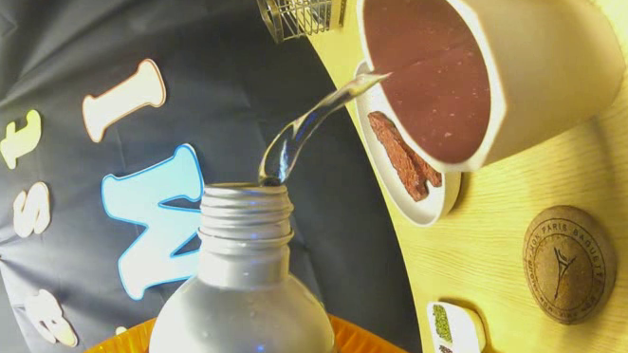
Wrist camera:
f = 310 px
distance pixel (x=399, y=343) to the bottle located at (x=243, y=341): 61 centimetres.
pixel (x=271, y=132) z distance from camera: 64 centimetres.
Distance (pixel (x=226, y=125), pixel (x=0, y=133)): 106 centimetres.
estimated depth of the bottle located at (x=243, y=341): 7 centimetres.
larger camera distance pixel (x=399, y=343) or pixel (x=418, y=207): Pixel (x=399, y=343).
